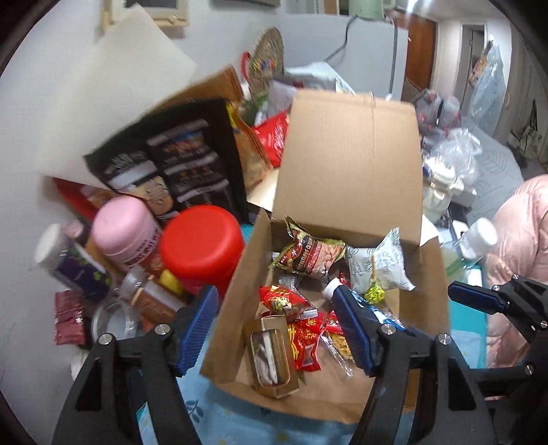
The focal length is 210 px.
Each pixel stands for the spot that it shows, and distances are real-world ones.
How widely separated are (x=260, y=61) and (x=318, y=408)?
666 mm

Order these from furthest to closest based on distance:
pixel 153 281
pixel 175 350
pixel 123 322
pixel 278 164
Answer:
pixel 278 164 > pixel 153 281 > pixel 123 322 > pixel 175 350

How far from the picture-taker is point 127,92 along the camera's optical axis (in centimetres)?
24.2

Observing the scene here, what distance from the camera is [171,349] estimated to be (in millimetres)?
68

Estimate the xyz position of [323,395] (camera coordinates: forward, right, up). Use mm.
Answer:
(220, 69, -228)

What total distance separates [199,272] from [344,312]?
0.496 ft

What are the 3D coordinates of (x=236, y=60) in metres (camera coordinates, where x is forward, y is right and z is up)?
(0.525, -0.126, 0.575)

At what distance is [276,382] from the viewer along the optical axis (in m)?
0.196

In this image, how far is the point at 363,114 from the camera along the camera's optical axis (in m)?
0.290

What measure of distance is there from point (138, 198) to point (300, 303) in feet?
0.901

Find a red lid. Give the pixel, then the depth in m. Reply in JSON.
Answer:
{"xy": [202, 245], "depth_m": 0.211}

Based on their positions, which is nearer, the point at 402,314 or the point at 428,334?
the point at 428,334

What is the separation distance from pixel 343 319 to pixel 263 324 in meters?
0.143

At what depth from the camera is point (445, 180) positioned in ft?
0.919

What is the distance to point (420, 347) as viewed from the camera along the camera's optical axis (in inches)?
2.50

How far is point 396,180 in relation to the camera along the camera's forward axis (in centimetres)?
27.1

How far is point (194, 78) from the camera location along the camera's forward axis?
41.3 centimetres

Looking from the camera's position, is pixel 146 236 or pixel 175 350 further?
pixel 146 236

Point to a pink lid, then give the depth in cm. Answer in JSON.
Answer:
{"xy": [125, 223], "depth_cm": 24.1}

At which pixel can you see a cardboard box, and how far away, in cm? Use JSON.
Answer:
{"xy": [349, 164], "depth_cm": 28.7}
